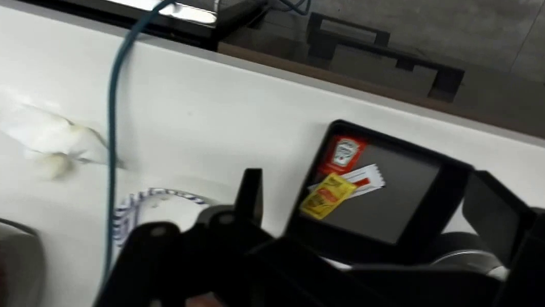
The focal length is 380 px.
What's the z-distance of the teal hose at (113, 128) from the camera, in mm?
Roughly 443 millimetres from the viewpoint.
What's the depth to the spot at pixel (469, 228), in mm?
472 millimetres from the camera.
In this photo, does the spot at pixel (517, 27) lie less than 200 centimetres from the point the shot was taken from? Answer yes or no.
yes
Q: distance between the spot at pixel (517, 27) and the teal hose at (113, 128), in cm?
Just about 123.2 centimetres.
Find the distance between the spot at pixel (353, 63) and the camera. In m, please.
Its depth is about 0.512 metres.
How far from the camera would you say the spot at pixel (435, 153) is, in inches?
About 16.7 inches.
